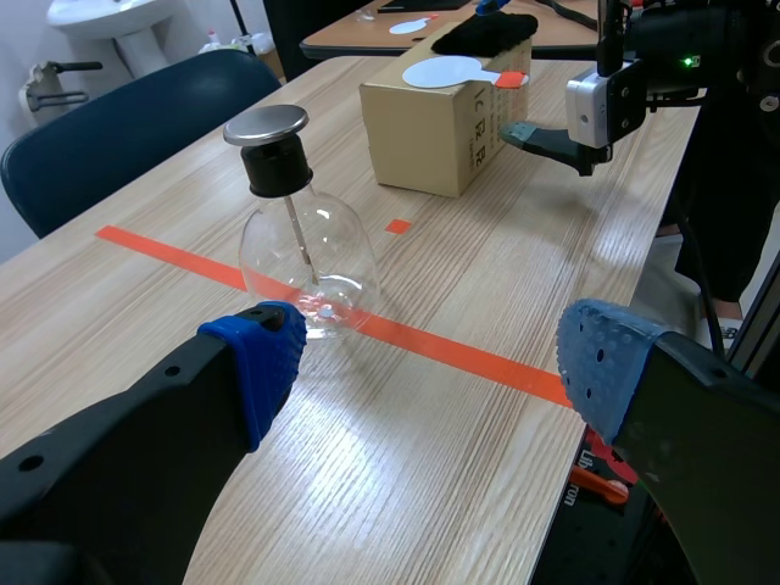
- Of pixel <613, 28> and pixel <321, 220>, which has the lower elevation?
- It's pixel <321, 220>.
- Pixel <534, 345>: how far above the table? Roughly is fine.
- Its height is 0.00 m.
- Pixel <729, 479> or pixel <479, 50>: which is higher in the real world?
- Pixel <729, 479> is higher.
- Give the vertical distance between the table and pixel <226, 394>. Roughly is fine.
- It's 0.18 m up.
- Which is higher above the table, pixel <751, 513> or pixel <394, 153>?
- Pixel <751, 513> is higher.
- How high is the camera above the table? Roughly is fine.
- The camera is at 0.25 m.
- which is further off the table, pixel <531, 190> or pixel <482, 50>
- Pixel <482, 50> is higher.
